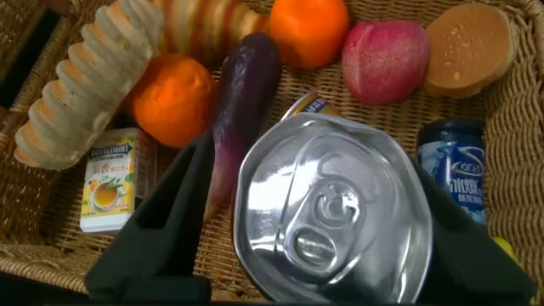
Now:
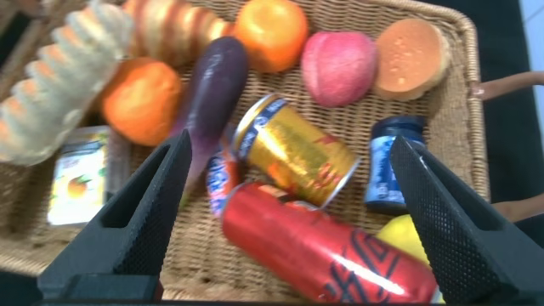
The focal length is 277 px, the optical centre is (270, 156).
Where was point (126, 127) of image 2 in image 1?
[155, 130]
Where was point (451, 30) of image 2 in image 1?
[517, 15]
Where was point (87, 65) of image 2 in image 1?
[117, 65]
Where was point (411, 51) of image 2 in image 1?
[470, 41]
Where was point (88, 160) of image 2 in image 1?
[117, 164]
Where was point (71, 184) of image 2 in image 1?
[101, 189]
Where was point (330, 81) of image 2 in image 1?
[375, 77]
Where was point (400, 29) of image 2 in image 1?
[457, 16]
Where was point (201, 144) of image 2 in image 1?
[235, 146]
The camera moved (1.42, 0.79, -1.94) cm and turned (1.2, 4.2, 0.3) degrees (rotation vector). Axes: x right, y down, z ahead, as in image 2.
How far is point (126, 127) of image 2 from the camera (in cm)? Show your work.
In image 1: (155, 130)
Lens distortion: small
With the camera's turn undone = (155, 130) rotated by (-1.2, -4.2, -0.3) degrees = (131, 136)
Disparity in y = 136 − 127 = 9 px, too small to triangulate
Estimated depth ≈ 22.4 cm
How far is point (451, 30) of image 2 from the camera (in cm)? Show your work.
In image 1: (517, 15)
Lens distortion: small
With the camera's turn undone = (517, 15) rotated by (-1.2, -4.2, -0.3) degrees = (480, 29)
Disparity in x = 480 − 451 = 29 px
Pixels from centre = 480 − 270 = 210 px
Depth = (focal length × move right − pixels from centre × move ahead) / disparity = (277 × 1.42 − 210 × (-1.94)) / 29 = (393.34 − (-407.4)) / 29 = 800.74 / 29 = 27.6 cm
